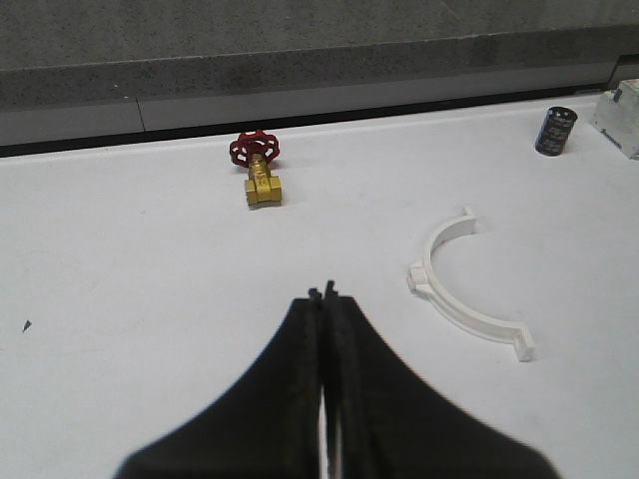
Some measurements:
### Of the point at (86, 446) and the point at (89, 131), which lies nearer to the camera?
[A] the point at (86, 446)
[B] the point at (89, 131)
A

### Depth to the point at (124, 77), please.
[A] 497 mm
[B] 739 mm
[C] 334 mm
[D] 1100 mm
A

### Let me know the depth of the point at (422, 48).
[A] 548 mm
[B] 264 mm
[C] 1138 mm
A

